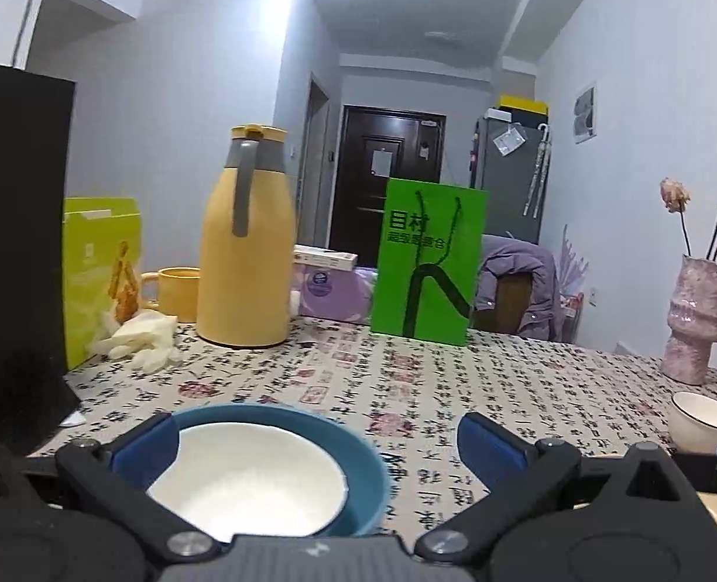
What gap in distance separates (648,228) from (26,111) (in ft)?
6.316

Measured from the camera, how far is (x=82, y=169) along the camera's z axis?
2.981m

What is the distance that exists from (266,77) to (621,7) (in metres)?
2.305

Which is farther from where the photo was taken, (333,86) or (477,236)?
(333,86)

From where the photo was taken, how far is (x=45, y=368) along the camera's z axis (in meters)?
0.335

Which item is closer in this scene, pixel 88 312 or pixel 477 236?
pixel 88 312

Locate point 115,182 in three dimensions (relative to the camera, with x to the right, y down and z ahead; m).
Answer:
(-1.880, -0.875, 2.969)

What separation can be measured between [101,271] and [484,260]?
3.896ft

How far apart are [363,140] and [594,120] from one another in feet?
10.368

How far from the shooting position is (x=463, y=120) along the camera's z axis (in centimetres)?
467.0

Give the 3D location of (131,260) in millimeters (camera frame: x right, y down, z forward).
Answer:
(-323, -46, 566)

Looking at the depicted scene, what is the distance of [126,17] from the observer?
8.892ft

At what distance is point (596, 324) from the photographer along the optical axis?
1909 mm

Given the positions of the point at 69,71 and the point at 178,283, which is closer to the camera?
the point at 178,283

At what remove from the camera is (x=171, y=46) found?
2.753 m

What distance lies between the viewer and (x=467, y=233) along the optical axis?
72.3cm

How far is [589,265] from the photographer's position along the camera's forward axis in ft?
6.900

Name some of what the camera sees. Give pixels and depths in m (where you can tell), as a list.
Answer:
- white bowl (244, 488)
- blue bowl (362, 468): 0.249 m
- yellow jug (244, 238): 0.562 m
- yellow-green box (102, 276): 0.482 m
